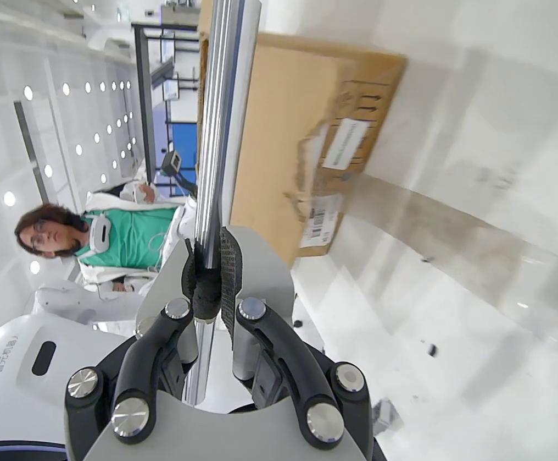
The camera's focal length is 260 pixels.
Between the rod seen at (222,115) and the point at (407,113), the lens is nearest to the rod seen at (222,115).
Between the point at (448,386) and the point at (68,140), the lens is nearest to the point at (448,386).
Between the point at (459,109) and the point at (416,151), the lens is nearest to the point at (459,109).
Between the point at (20,422) and the point at (51,148), the lens is nearest to the point at (20,422).
The distance from the point at (416,151) to the rod seen at (222,115) is 20cm.
distance from the point at (51,148) to the point at (459,109) is roughly 552cm
The point at (20,422) and the point at (68,140) sit about 555cm from each other.
